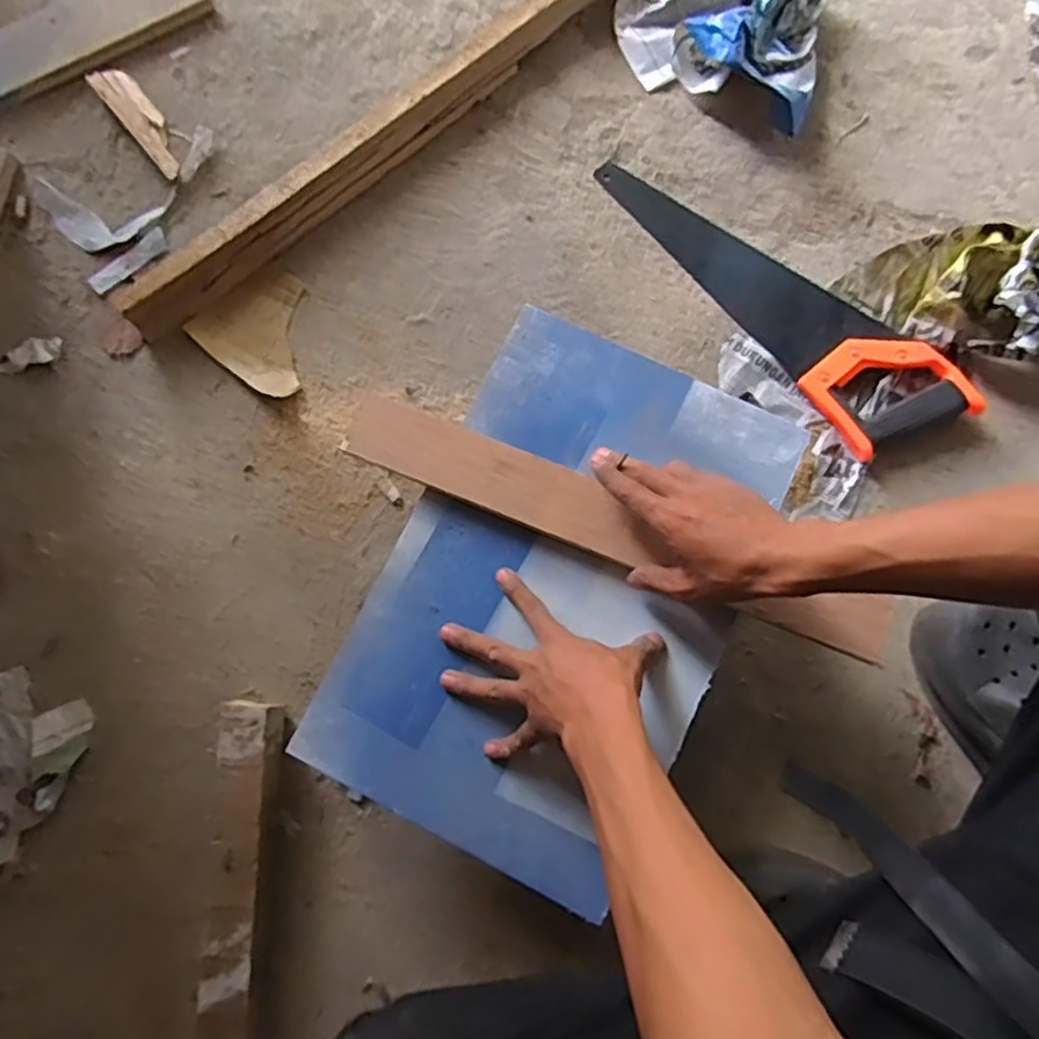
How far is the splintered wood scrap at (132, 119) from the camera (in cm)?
75.6
